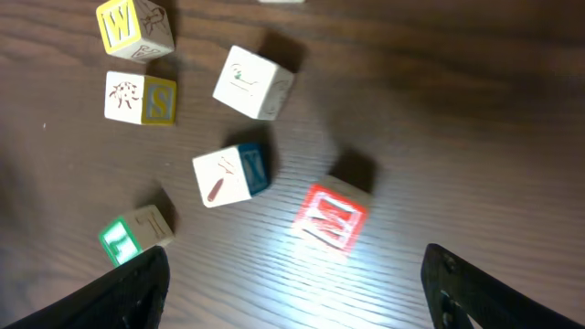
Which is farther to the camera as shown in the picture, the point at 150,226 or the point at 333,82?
the point at 150,226

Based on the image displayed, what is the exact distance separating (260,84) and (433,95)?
90 mm

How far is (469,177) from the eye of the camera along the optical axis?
152 mm

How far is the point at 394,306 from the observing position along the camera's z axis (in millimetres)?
172

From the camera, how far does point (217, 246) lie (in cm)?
20.8

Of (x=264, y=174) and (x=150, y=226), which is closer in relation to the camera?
(x=264, y=174)

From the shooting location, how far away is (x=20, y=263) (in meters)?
0.284

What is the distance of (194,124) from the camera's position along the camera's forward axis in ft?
0.666

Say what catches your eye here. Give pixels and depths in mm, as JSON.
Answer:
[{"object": "little red block", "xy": [331, 217], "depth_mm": 148}]

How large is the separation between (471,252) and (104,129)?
0.861 ft

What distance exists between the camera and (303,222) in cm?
15.3

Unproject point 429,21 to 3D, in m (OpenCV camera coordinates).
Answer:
(0.071, -0.073, 0.150)

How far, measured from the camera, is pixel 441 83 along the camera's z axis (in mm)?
152

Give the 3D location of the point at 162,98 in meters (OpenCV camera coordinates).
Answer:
(-0.083, -0.042, 0.192)

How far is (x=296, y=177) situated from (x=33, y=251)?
27.3 cm

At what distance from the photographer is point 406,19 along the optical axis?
154 millimetres

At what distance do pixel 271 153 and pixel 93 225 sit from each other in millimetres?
175
